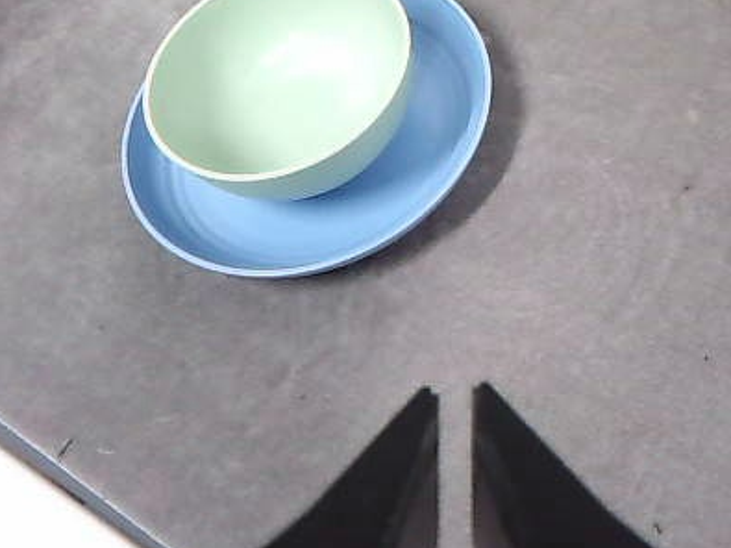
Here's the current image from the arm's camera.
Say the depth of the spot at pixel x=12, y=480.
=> Maybe 41.2 cm.
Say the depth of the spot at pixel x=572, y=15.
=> Maybe 44.2 cm.
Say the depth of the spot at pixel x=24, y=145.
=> Maybe 50.9 cm.
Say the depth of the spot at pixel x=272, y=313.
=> Maybe 41.1 cm.
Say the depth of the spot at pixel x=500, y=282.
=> Maybe 38.3 cm.
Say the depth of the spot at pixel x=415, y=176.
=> Maybe 41.7 cm.
